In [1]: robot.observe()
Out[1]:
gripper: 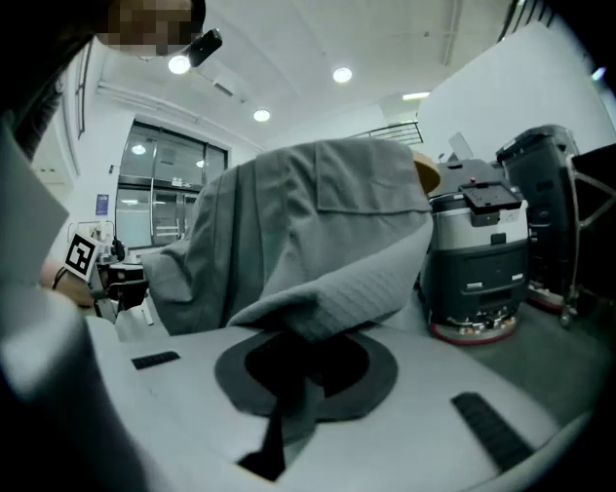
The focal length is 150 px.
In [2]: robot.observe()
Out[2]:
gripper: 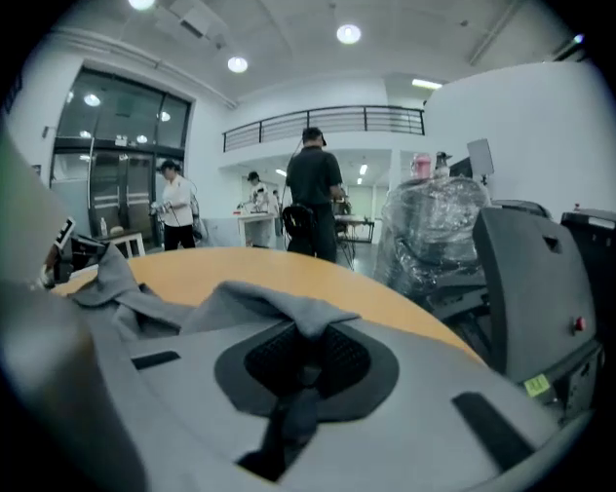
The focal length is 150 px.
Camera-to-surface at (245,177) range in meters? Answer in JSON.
{"answer_m": 5.60}
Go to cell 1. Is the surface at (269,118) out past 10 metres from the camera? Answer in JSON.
{"answer": false}
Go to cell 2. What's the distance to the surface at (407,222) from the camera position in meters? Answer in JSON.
{"answer_m": 0.69}
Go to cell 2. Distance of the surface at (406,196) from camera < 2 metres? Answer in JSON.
{"answer": true}
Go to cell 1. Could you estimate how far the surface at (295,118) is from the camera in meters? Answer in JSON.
{"answer_m": 4.51}
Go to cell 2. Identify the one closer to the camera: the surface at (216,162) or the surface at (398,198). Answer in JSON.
{"answer": "surface at (398,198)"}
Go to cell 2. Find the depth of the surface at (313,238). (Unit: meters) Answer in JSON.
{"answer_m": 1.06}
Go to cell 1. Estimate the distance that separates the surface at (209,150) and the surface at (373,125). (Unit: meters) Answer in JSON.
{"answer_m": 5.78}
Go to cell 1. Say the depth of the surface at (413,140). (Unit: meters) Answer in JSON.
{"answer_m": 3.20}
